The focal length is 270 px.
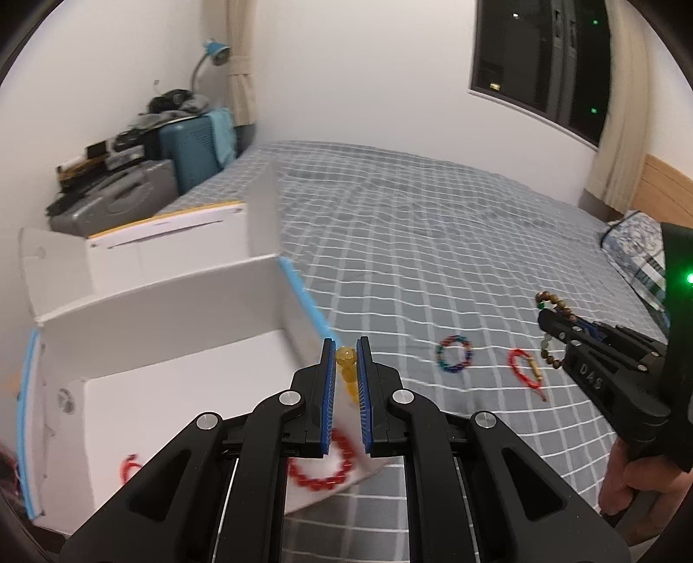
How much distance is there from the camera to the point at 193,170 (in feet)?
2.61

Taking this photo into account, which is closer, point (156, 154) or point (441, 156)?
point (156, 154)

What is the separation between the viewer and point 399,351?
338mm

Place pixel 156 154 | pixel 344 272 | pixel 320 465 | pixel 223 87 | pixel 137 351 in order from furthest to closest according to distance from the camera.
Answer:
1. pixel 223 87
2. pixel 156 154
3. pixel 344 272
4. pixel 137 351
5. pixel 320 465

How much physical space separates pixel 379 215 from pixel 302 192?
25.8 centimetres

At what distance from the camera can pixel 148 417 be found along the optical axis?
21.9 cm

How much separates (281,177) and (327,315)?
67.5cm

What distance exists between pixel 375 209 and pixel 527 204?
27.15 inches

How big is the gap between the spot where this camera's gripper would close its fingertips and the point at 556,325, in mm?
163

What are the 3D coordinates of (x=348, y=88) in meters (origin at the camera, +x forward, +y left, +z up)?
(0.920, -0.016, 0.848)

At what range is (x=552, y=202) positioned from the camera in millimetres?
938

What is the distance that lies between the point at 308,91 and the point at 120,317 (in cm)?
115.7

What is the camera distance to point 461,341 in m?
0.37

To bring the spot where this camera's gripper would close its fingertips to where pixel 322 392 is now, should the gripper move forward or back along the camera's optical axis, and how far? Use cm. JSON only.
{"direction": "back", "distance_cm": 5.1}

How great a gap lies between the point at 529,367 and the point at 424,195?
0.68 m

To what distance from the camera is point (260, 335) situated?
342 mm

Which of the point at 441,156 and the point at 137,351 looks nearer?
the point at 137,351

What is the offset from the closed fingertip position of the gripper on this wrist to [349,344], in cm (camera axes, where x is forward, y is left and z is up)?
(21.6, -0.7, -4.3)

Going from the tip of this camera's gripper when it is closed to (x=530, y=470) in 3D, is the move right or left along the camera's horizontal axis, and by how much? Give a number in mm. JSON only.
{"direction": "right", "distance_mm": 45}

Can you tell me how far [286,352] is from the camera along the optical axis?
1.073ft

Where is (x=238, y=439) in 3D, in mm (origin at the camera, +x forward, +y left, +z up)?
(61, 29, -43)

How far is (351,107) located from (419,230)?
0.72 metres

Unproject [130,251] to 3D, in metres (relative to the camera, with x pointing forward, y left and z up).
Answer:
(0.369, 0.393, 0.061)

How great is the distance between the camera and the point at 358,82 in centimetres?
90.0

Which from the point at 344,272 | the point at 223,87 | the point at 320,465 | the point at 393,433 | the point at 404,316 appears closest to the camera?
the point at 393,433

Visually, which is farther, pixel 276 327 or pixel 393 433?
pixel 276 327

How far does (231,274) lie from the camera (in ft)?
0.87
